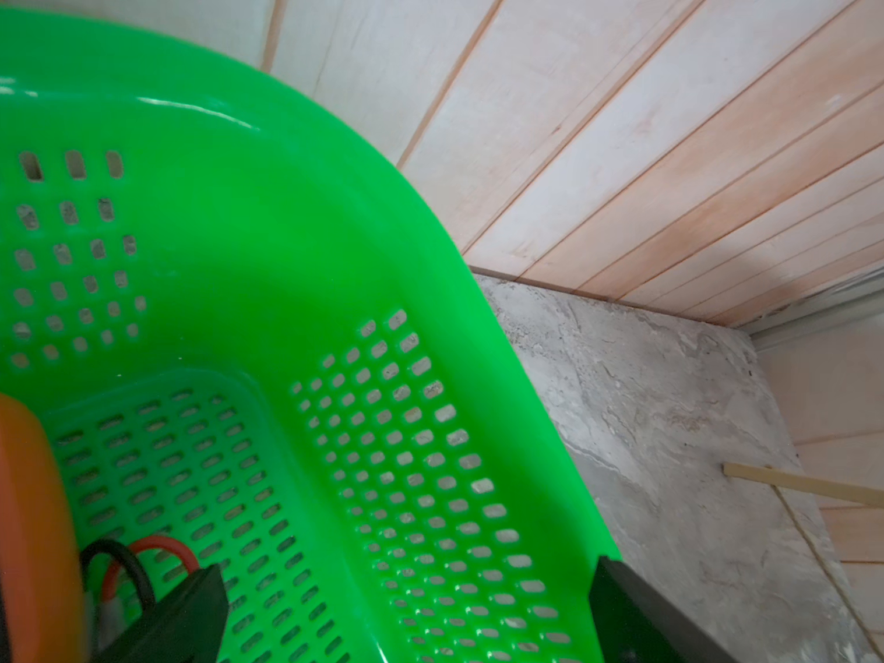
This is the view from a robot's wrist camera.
Say the basket seen at (143,249) is blown rightward. Does it drift toward the edge or the middle of the image? Answer: the middle
Does dragging the basket seen at (143,249) rightward take it away from the middle of the image? Answer: no
